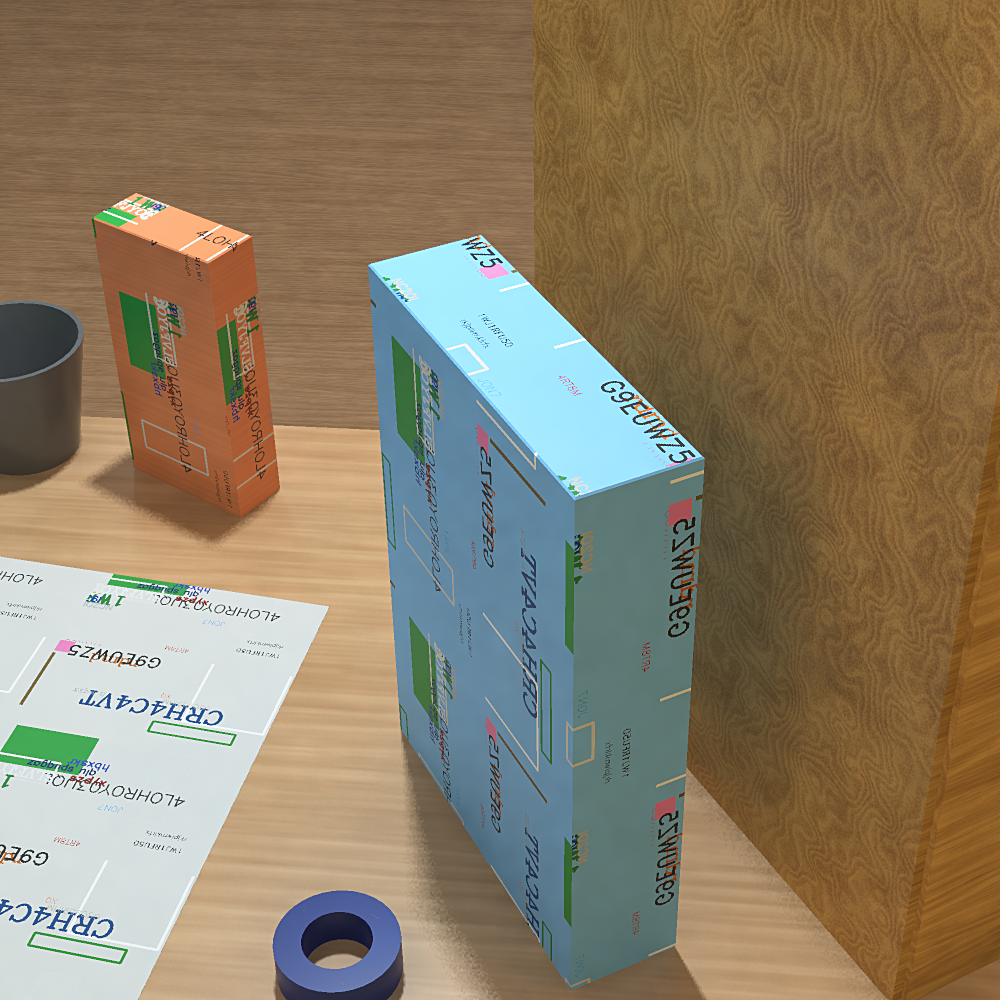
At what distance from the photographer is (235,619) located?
1.037m

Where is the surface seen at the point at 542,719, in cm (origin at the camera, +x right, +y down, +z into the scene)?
(1.7, 8.9, 76.4)

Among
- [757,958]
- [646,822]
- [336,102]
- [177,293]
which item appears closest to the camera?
[646,822]

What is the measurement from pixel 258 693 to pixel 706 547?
27.3 centimetres

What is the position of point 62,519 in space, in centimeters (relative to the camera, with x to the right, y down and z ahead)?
(-25.9, 1.2, 111.2)

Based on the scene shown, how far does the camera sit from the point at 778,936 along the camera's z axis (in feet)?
2.808

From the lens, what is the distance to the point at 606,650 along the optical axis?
0.718 meters

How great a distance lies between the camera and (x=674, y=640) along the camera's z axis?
73.3 centimetres

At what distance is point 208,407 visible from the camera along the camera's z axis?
1071 mm

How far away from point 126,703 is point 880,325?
19.09 inches

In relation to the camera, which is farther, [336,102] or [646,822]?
[336,102]

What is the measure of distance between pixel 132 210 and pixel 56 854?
1.193 feet

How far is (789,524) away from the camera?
30.58 inches

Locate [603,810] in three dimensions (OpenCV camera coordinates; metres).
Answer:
(0.043, 0.128, 0.772)

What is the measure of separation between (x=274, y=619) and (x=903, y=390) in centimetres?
46.3

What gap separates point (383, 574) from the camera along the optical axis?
1.066 metres

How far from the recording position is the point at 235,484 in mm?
1094

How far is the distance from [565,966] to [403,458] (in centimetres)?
23.6

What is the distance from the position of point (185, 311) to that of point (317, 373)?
1392 millimetres

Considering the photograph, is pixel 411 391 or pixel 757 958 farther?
pixel 757 958

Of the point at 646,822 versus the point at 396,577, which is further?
the point at 396,577

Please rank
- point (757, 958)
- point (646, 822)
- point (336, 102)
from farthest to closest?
1. point (336, 102)
2. point (757, 958)
3. point (646, 822)

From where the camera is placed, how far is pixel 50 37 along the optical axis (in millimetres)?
3286
